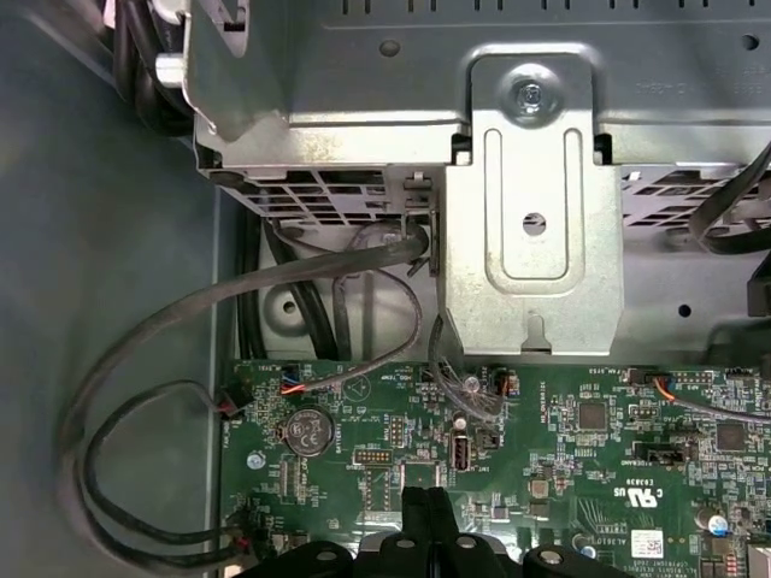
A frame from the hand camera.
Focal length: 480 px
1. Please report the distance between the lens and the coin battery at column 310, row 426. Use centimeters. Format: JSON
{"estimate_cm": 20.4}
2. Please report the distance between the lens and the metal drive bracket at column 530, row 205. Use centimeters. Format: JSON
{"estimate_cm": 13.0}
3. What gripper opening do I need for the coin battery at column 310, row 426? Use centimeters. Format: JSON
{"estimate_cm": 2.2}
